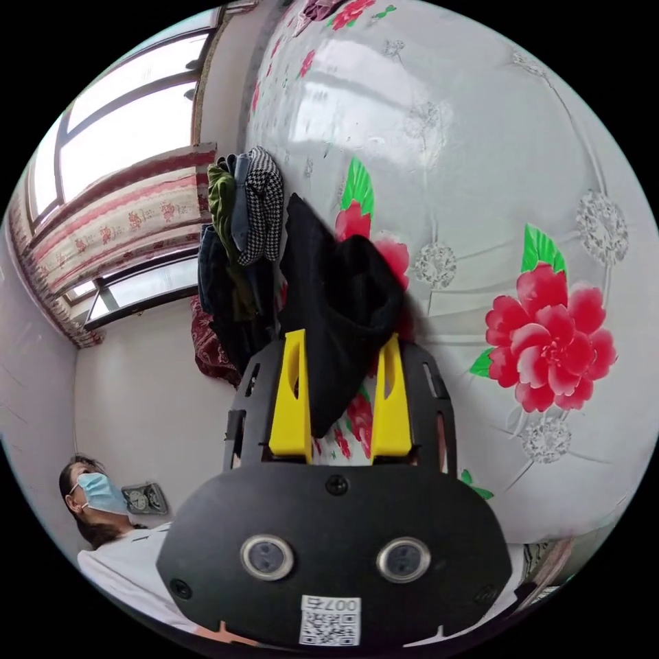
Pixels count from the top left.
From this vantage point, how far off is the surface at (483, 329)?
84 millimetres
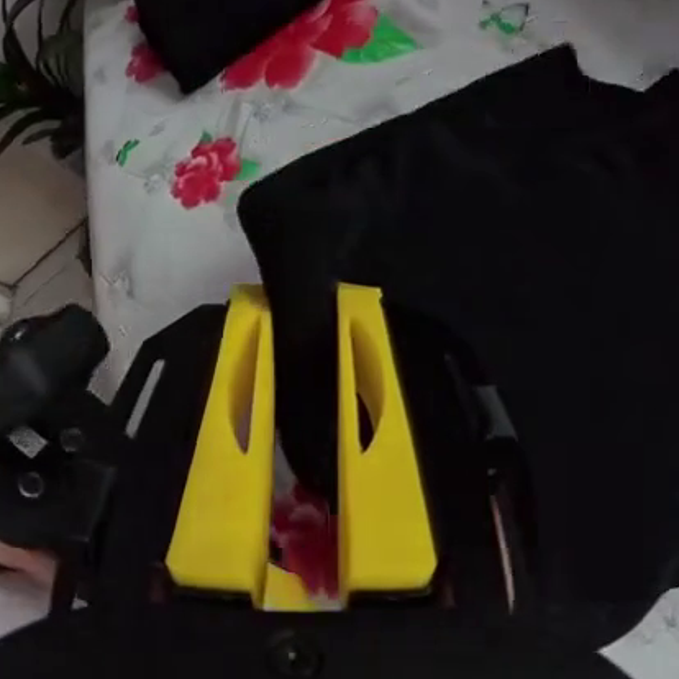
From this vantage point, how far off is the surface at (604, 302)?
201 millimetres
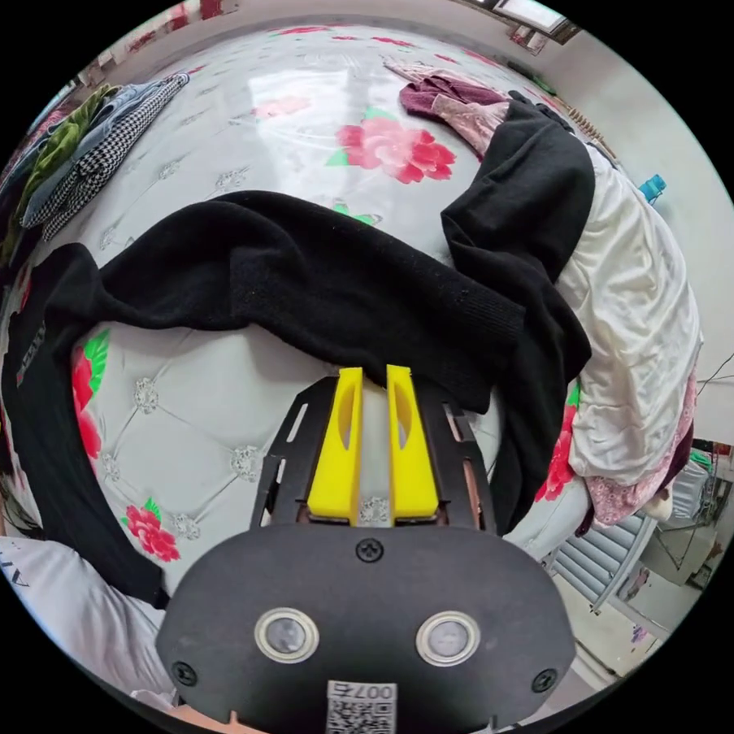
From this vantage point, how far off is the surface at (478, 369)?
157 millimetres
